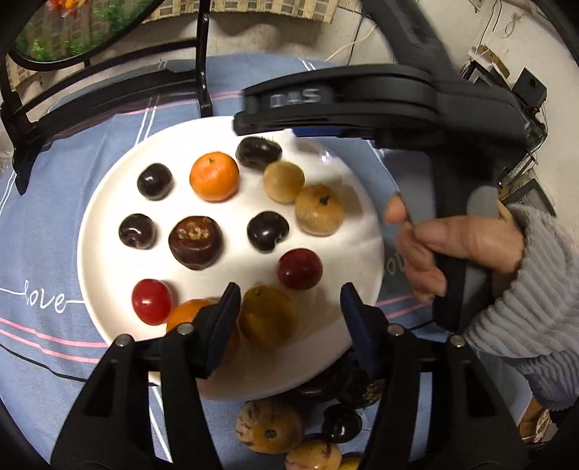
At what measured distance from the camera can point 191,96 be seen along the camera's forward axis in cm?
28.6

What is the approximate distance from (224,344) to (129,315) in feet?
0.320

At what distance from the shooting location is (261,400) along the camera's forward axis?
0.112 metres

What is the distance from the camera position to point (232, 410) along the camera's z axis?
11.8cm

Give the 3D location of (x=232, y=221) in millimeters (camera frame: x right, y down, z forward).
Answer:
(-49, -7, 188)

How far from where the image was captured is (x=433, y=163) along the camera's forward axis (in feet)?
0.282

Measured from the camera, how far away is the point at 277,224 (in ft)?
0.548

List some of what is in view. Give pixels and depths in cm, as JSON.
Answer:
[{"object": "orange", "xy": [214, 176], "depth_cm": 17.1}]

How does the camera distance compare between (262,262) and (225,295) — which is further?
(262,262)

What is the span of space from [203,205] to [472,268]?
204 mm

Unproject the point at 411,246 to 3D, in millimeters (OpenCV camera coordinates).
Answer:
(65, 9, 105)

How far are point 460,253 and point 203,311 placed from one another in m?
0.117

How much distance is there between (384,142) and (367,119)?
0.025 m

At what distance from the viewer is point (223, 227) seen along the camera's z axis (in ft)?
0.602

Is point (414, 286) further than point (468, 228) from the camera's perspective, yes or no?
Yes

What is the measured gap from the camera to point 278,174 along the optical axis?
0.183 meters

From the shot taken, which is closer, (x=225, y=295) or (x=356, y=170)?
(x=225, y=295)

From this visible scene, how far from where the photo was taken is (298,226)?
199 mm
